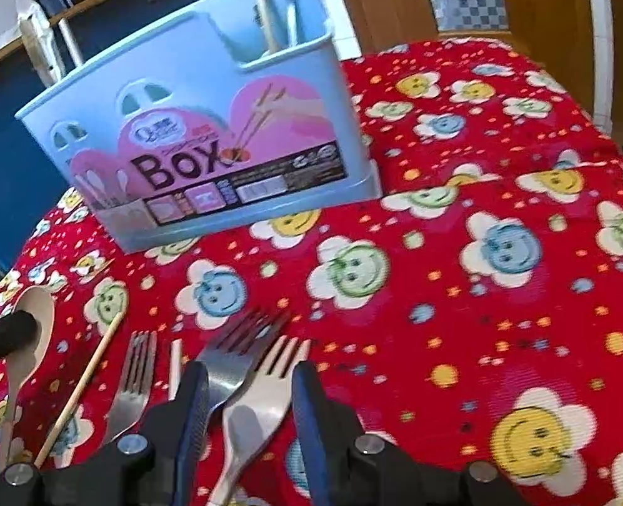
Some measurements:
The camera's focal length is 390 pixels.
Input: Find the real distance, not the image one, between the point at [405, 437] and the point at [275, 317]. Tell me briefly.
Output: It's about 8.5 centimetres.
Input: what's the real distance the point at [282, 373] to the point at [239, 412]
Tell me briefly.
Output: Close to 2.4 centimetres.
Input: Taking depth into account, what's the distance between the point at [397, 337] and the point at [495, 139]? Tell me briefly.
Output: It comes to 16.4 centimetres.
Input: Can you tell how far the point at [239, 412] is from the camera? Tell me briefly.
Output: 14.1 centimetres.
